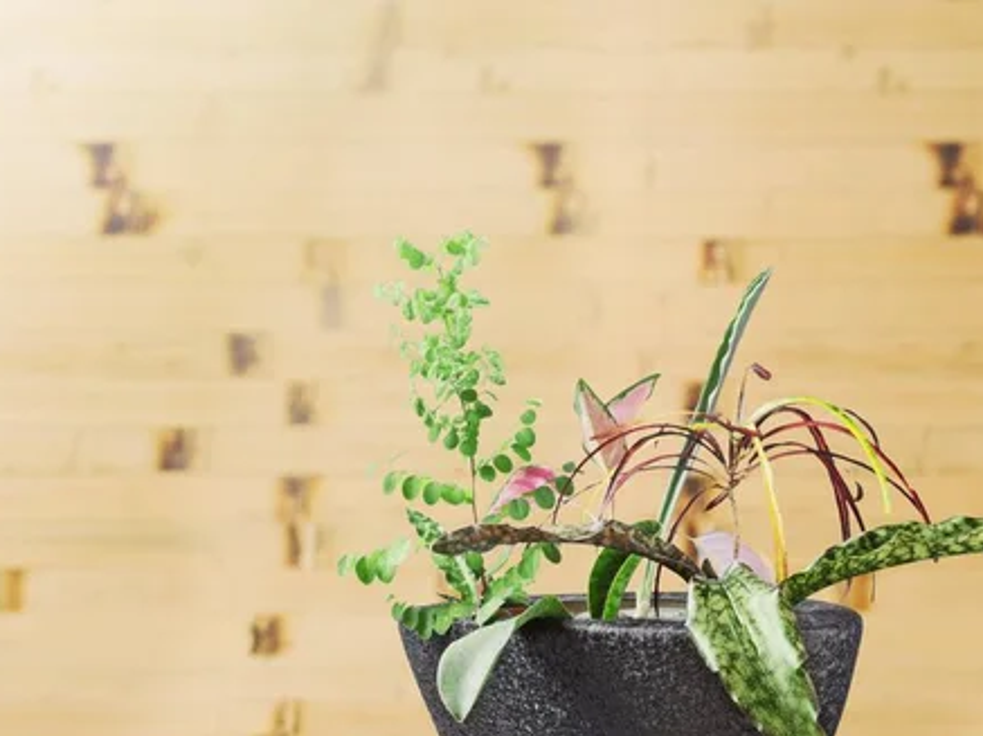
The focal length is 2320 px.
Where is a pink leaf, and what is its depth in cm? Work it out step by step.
Position in the image: (599, 426)
Edge pixels: (576, 381), (617, 464)
Span in pixels = √((617 - 576)² + (464 - 381)²) = 93 px
Real span ≈ 5.0 cm
Depth = focal length · real span / span in pixels = 2320 · 5.0 / 93 = 124.7 cm
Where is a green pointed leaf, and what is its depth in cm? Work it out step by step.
Position in the image: (700, 413)
Edge pixels: (637, 611), (768, 268)
Span in pixels = √((768 - 637)² + (611 - 268)²) = 367 px
Real span ≈ 19.3 cm
Depth = focal length · real span / span in pixels = 2320 · 19.3 / 367 = 122.0 cm
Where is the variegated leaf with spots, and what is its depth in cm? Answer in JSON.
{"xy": [900, 550], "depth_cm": 115.2}
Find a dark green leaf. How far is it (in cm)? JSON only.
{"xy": [759, 660], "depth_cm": 111.8}
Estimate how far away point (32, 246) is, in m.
1.657
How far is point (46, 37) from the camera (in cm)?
165.7
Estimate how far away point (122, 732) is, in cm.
165.5
